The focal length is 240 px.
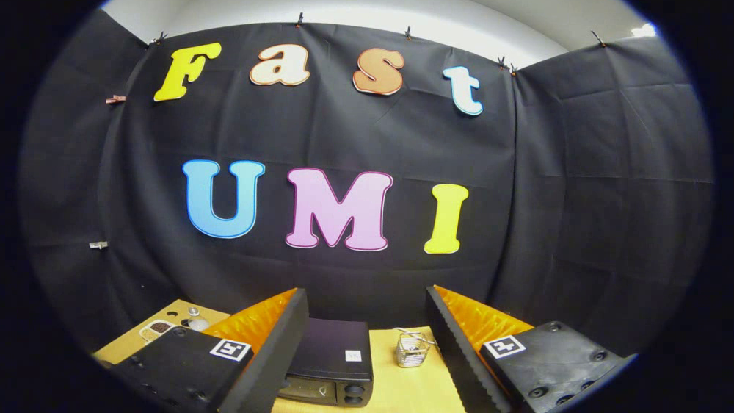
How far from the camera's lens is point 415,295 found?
2.946 ft

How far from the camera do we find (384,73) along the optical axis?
2.717 ft

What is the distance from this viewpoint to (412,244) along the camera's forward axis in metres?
0.882

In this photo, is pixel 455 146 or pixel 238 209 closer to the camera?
pixel 238 209

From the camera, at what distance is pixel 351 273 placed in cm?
85.0

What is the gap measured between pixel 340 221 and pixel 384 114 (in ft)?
1.581

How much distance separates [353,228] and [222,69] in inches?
36.41

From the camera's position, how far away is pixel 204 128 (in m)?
0.718

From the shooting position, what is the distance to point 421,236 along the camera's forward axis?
888 millimetres

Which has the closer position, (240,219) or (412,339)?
(412,339)

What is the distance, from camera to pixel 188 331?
6.5 centimetres

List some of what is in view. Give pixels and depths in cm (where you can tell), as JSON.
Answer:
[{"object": "black toaster oven", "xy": [330, 363], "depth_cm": 34.2}, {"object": "small tray", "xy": [158, 328]}, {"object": "wooden table", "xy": [395, 390]}, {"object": "small wire basket", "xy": [411, 350]}]

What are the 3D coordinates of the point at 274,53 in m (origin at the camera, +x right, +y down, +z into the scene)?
(-0.381, -0.711, 0.734)

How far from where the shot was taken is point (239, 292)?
0.781 meters

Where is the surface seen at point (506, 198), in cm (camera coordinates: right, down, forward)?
(63.3, -3.2, 96.6)

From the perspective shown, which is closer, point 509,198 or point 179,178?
point 179,178

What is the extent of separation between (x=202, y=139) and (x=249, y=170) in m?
0.257

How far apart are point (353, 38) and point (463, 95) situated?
0.565 metres
